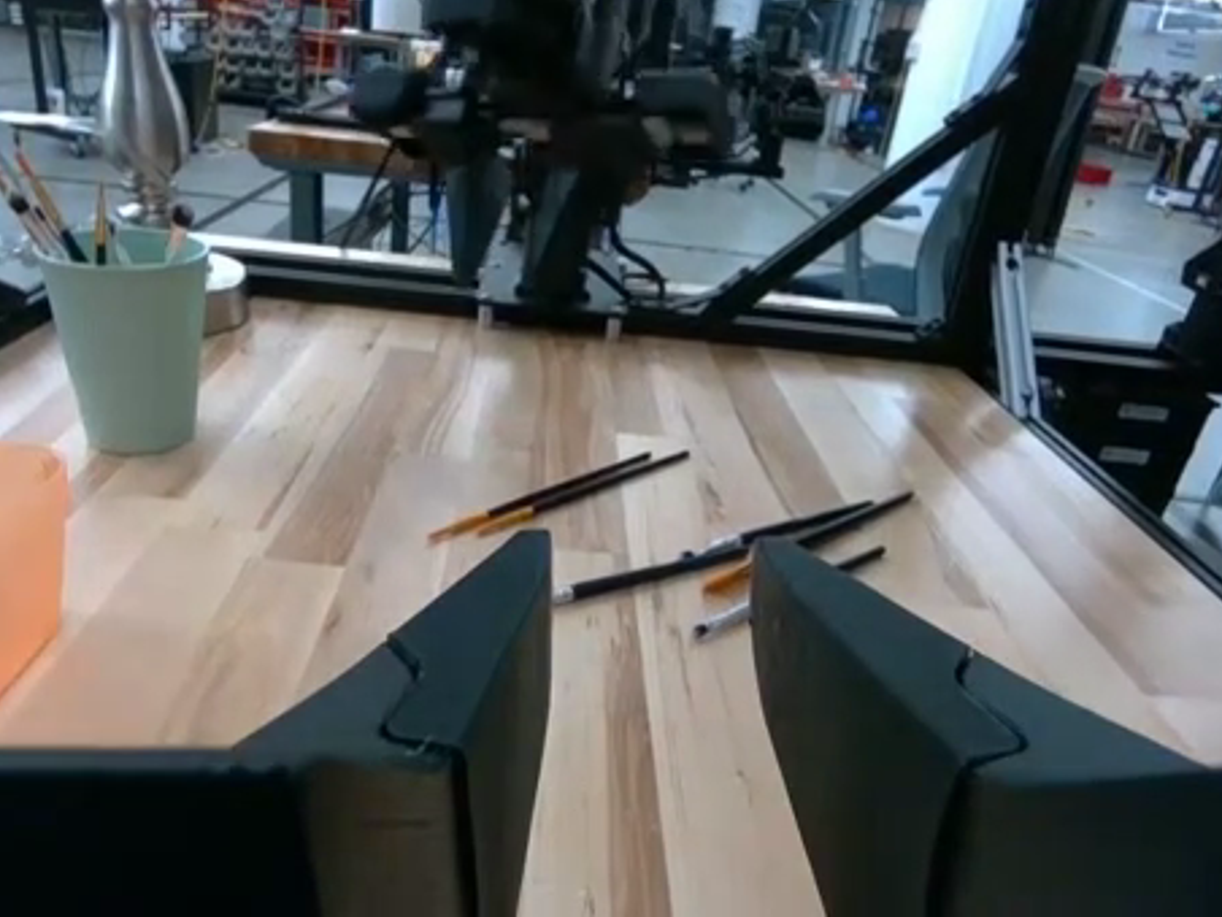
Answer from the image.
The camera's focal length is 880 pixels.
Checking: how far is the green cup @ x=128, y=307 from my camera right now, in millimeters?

434 millimeters.

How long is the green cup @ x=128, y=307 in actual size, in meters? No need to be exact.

0.12 meters.

